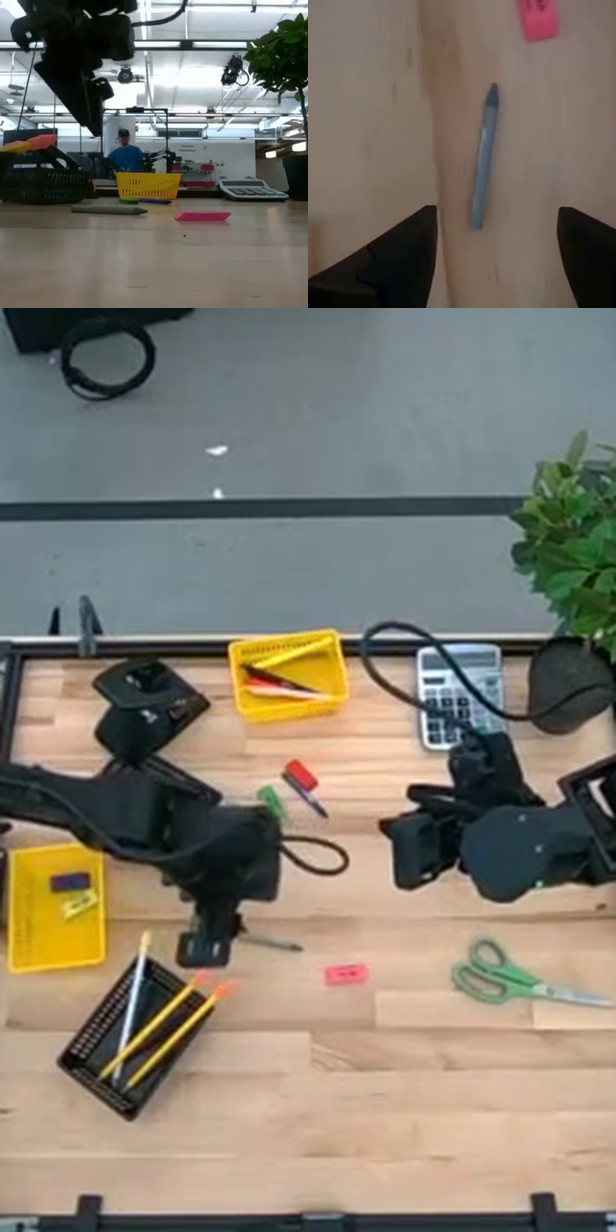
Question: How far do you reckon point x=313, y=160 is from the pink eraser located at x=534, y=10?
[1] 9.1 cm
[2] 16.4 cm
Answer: [2]

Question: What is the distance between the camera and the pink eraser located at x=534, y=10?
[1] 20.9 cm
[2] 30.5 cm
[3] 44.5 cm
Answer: [1]

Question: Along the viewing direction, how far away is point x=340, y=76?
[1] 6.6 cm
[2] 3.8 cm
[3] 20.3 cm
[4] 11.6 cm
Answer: [3]

